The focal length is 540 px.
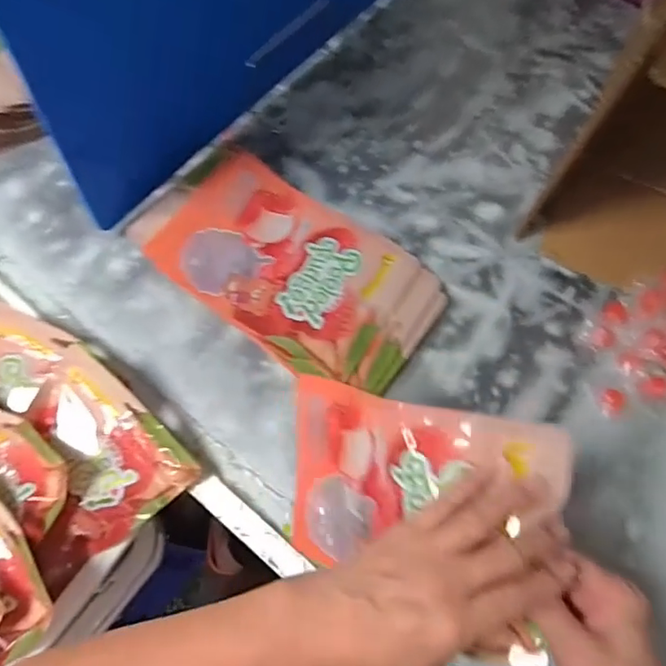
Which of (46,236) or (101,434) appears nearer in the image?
(101,434)

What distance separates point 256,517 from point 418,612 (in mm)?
217

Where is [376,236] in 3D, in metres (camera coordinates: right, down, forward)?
(0.044, -0.098, 0.556)

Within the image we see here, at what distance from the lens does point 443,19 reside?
740mm

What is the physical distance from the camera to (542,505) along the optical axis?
12.40 inches

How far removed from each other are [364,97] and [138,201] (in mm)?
304

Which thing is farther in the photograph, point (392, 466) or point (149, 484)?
point (149, 484)

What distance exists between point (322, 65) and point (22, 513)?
595 millimetres

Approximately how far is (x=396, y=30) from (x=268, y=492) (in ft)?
2.03

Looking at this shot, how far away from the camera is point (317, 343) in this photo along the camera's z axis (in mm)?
501

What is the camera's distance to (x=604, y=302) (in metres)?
0.58

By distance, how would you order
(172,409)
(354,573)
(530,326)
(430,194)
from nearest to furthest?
1. (354,573)
2. (172,409)
3. (530,326)
4. (430,194)

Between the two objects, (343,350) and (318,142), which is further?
(318,142)

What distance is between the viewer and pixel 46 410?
46.6cm

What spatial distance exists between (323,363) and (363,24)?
19.78 inches

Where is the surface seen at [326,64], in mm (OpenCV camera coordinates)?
(-9, -329, 680)

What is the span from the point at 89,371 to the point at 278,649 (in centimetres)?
28.5

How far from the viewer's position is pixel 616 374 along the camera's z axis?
541 mm

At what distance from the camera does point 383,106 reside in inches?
26.63

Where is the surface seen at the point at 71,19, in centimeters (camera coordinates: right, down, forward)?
(-22.7, -27.1, 47.0)

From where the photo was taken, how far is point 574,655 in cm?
30.0

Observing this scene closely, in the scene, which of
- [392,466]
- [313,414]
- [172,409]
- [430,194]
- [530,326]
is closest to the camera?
[392,466]

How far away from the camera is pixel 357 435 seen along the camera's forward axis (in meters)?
0.39
